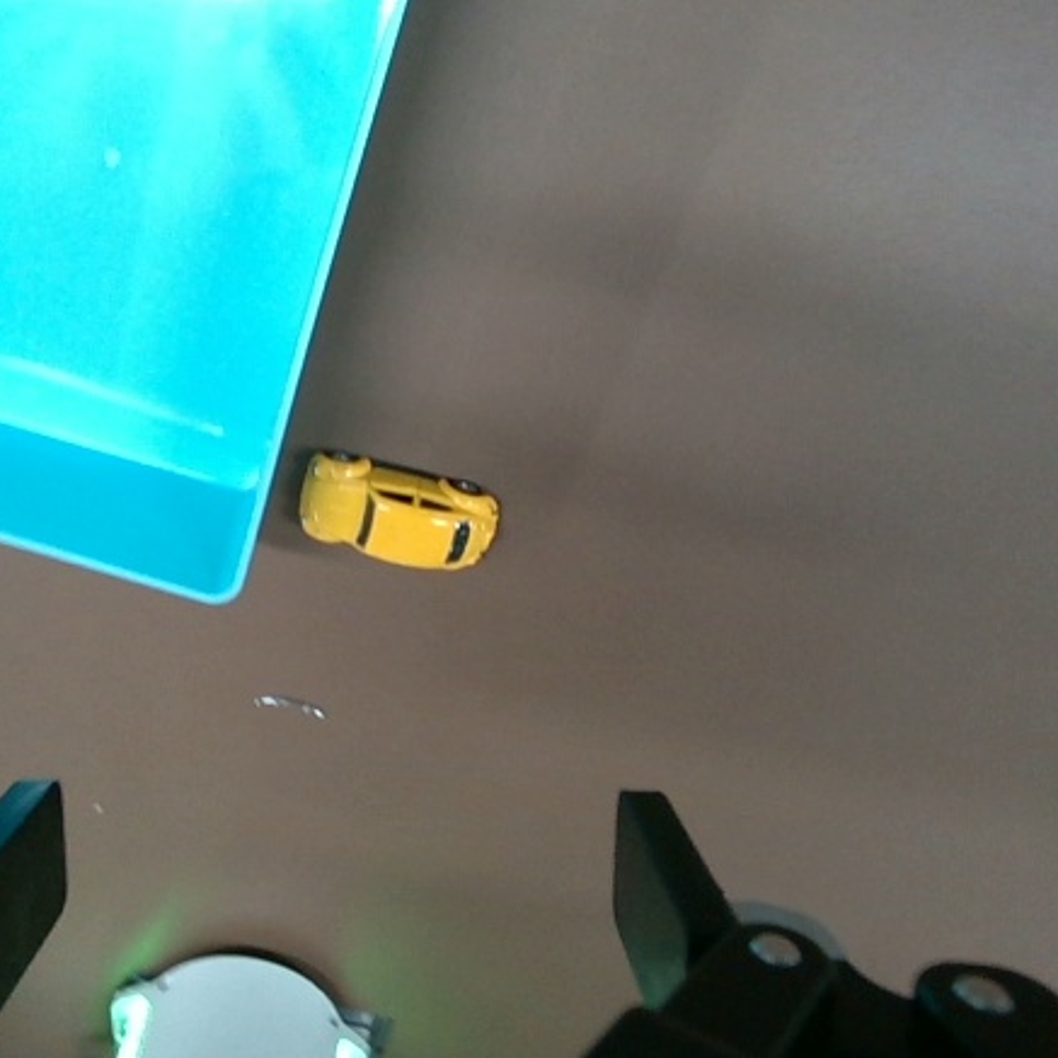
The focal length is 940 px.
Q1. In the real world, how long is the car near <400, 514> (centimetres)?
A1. ~10.5 centimetres.

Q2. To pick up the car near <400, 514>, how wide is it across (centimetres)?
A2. ~5.0 centimetres.

